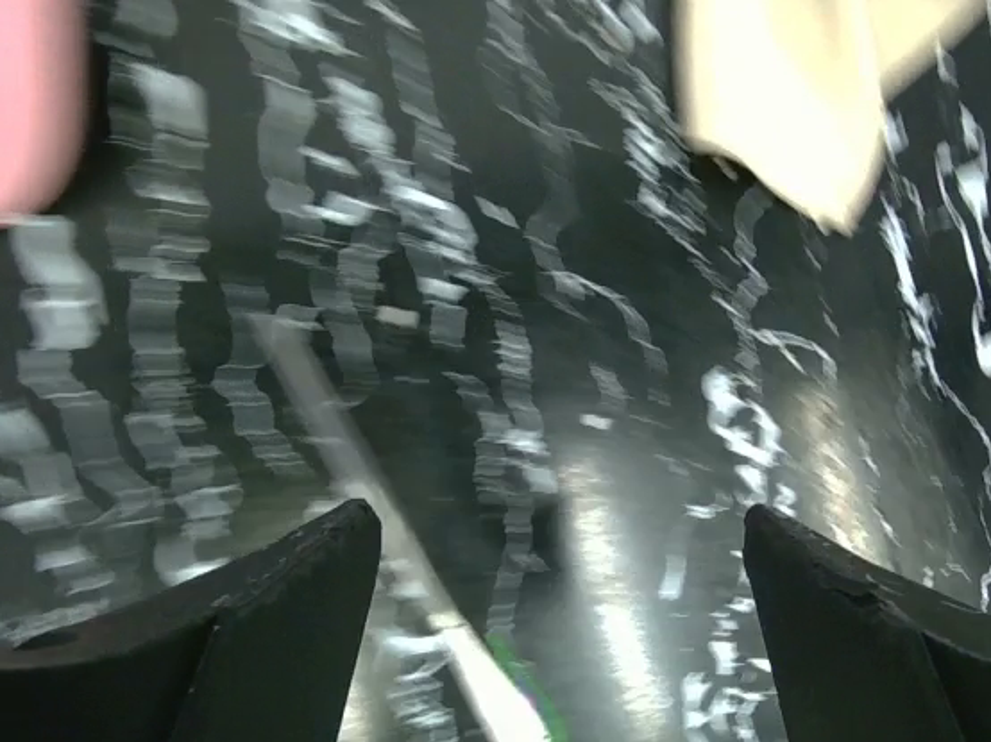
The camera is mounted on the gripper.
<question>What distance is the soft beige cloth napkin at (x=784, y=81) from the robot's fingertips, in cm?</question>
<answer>24.5</answer>
